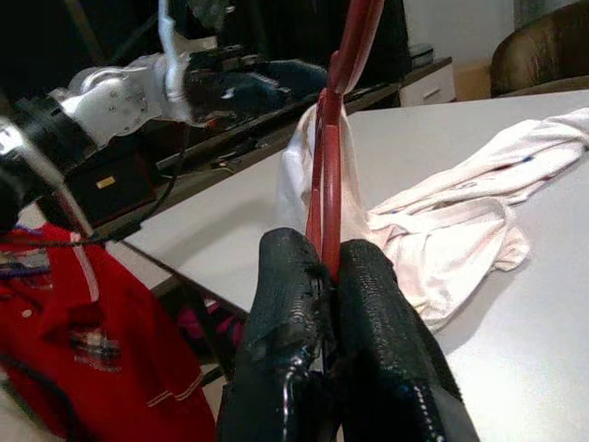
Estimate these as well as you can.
Which is nearer to us in this shot, the spot at (x=480, y=283) or the spot at (x=383, y=313)? Reply in plain English. Answer: That's the spot at (x=383, y=313).
Need depth of the spot at (x=382, y=292) from the camera. Reply in plain English. Answer: It's roughly 0.07 m from the lens.
Is the spot at (x=491, y=357) located more distant from the camera compared to the spot at (x=169, y=416)? Answer: no
